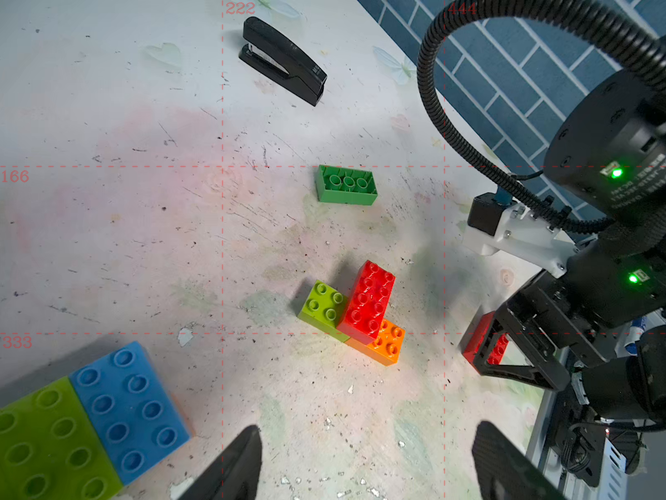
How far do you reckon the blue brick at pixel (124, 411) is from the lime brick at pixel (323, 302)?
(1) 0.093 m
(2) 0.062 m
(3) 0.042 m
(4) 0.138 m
4

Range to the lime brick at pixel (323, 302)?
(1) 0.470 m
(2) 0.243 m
2

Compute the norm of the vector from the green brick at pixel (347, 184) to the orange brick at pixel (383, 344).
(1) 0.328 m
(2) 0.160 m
2

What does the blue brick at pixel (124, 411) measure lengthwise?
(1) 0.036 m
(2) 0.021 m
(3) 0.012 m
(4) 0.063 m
4

